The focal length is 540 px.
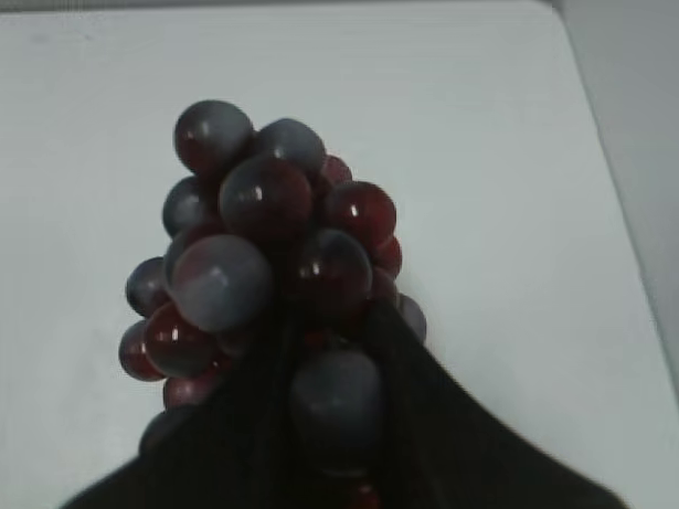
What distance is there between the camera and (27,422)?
286 mm

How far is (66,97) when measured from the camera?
0.351 metres

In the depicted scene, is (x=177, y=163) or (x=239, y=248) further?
(x=177, y=163)

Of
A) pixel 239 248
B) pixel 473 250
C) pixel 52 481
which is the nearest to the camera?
pixel 239 248

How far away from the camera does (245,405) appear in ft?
0.265

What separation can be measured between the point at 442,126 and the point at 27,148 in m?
0.267

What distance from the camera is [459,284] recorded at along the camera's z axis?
0.334 m

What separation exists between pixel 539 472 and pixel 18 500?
11.55 inches

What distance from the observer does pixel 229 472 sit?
0.212ft

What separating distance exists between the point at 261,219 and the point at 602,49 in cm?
35.5

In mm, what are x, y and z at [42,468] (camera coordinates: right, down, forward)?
(-149, 108, 279)

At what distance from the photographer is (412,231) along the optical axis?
0.342 metres

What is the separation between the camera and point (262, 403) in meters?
0.081

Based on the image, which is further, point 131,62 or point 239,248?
point 131,62

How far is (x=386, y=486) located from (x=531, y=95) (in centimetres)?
35.4

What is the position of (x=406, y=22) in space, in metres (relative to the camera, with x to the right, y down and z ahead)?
(0.050, -0.172, 0.398)

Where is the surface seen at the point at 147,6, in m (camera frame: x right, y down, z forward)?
(-0.136, -0.176, 0.382)

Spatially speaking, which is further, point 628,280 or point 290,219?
point 628,280

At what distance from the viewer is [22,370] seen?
294 millimetres

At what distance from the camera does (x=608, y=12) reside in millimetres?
360

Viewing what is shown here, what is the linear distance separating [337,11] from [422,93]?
90 mm

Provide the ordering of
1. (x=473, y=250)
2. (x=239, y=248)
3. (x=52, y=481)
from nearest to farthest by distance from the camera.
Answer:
(x=239, y=248)
(x=52, y=481)
(x=473, y=250)

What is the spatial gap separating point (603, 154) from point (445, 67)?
0.125 meters
